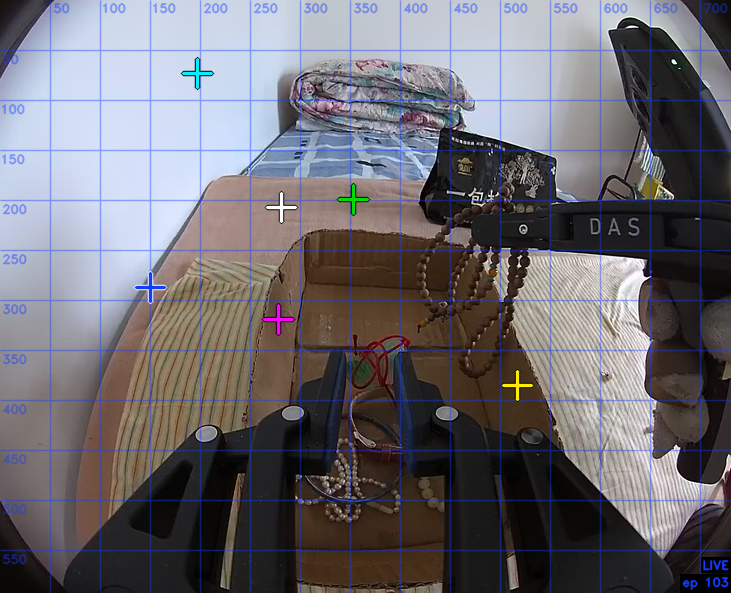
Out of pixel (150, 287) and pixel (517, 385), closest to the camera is pixel (517, 385).
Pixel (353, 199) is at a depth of 46.2 cm.
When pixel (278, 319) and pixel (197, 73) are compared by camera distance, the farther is pixel (197, 73).
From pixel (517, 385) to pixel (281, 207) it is 40.0 cm.
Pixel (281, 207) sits 42.1 cm from the camera.
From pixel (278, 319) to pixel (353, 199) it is 32.1 cm.
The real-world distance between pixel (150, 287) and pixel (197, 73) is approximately 35.9 cm.
